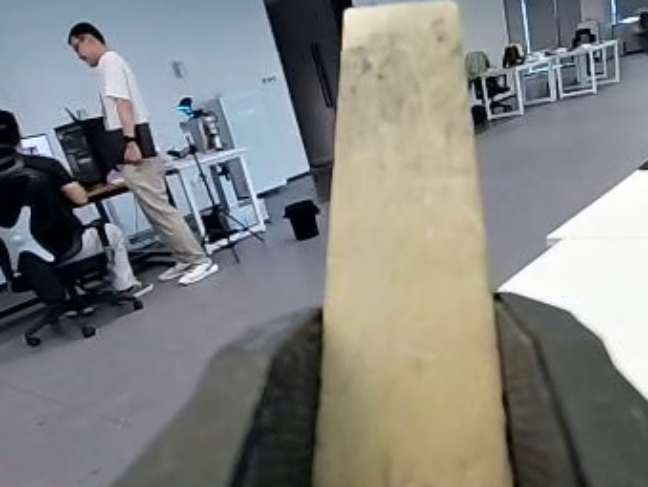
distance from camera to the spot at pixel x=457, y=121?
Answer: approx. 11 cm
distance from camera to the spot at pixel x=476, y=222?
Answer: approx. 10 cm
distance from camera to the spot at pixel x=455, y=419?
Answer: approx. 8 cm
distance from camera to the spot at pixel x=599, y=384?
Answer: approx. 6 cm
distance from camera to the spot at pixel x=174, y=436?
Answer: approx. 6 cm
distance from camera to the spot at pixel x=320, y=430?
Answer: approx. 8 cm
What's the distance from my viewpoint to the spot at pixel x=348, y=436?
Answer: approx. 8 cm
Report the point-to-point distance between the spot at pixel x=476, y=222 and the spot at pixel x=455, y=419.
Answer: approx. 3 cm
